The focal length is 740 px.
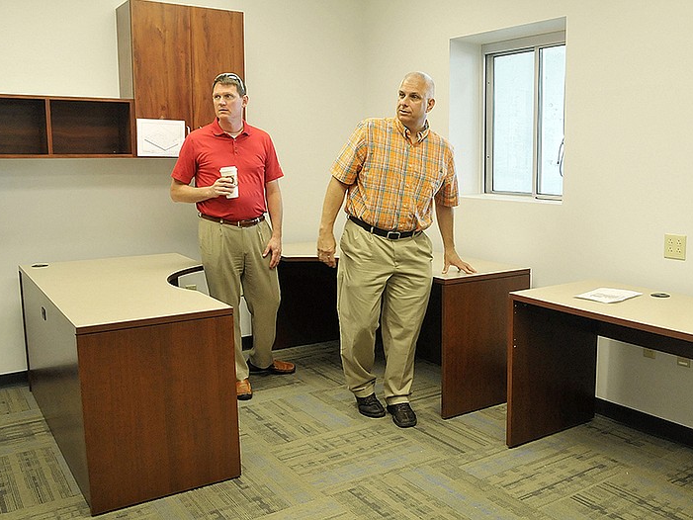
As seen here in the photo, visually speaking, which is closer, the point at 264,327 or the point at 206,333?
the point at 206,333

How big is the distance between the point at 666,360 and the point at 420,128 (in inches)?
58.7

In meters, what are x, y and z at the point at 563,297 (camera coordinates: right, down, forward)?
(0.89, 0.15, 3.04)

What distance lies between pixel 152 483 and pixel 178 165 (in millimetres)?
1640

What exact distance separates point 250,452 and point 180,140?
5.92 feet

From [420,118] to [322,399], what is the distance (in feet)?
4.94

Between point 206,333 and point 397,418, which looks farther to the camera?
point 397,418

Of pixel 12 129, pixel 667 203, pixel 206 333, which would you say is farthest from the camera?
pixel 12 129

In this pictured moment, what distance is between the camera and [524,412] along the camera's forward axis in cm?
317

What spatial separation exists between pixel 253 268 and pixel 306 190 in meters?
1.10

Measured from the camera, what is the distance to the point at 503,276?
11.7ft

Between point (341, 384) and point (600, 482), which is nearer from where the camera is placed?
point (600, 482)

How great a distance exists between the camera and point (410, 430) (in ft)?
11.0

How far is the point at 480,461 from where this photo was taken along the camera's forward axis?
9.86 feet

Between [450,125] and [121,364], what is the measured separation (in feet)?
8.26

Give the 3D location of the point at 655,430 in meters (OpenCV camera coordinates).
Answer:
(1.38, 0.76, 3.31)

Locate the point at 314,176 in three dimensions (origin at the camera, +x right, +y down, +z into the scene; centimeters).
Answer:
(-21, -55, 485)

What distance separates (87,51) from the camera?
159 inches

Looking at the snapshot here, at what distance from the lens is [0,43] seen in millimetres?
3804

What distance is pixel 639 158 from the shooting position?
3267 millimetres

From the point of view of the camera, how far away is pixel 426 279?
340cm

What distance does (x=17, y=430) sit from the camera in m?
3.40

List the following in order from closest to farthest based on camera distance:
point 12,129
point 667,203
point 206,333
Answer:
point 206,333 → point 667,203 → point 12,129
